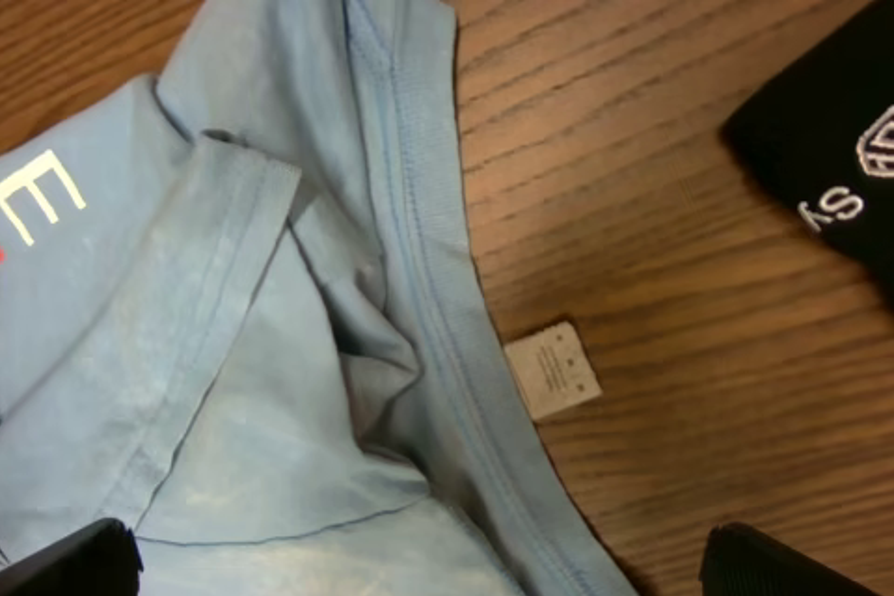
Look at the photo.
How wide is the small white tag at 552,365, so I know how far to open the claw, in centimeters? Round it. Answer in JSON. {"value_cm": 2}
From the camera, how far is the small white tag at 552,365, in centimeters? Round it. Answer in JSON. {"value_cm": 20}
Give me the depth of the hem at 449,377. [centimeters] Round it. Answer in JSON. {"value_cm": 20}
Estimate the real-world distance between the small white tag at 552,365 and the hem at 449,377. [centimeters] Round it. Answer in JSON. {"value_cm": 3}
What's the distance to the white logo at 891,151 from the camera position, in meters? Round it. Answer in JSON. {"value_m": 0.15}
